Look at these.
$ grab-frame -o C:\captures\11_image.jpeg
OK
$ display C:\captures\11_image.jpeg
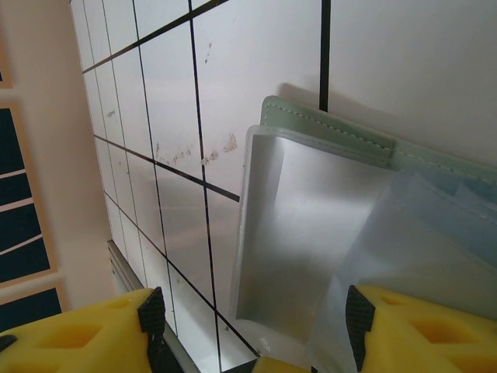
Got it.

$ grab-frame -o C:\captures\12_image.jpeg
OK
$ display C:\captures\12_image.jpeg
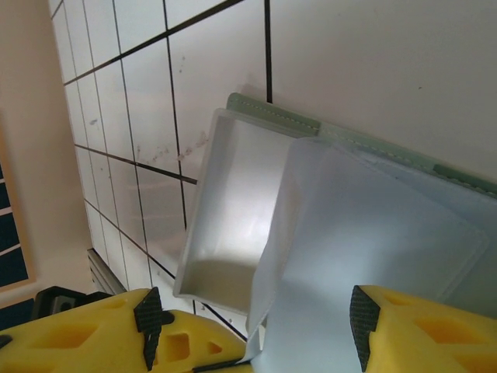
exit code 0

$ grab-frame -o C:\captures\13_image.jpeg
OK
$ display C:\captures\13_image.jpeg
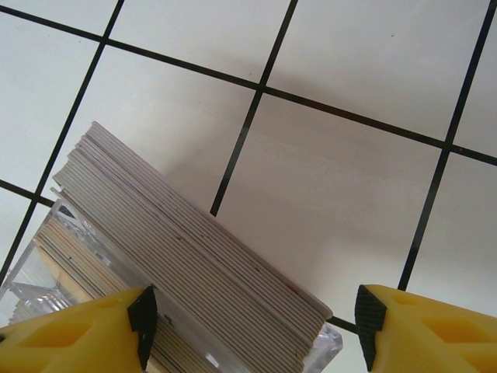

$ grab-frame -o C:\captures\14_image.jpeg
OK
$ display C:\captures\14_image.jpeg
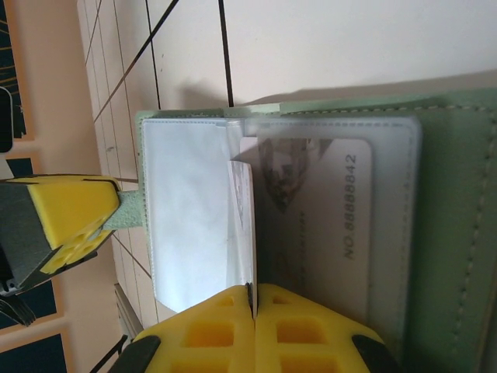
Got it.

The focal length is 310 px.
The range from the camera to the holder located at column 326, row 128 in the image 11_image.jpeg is 10 centimeters.
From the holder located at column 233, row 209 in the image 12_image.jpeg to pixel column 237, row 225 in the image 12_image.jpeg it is 1 centimeter.
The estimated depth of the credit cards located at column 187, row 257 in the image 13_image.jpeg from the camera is 8 centimeters.
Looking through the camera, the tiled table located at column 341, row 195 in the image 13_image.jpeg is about 16 centimeters away.
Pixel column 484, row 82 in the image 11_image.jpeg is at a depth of 7 centimeters.
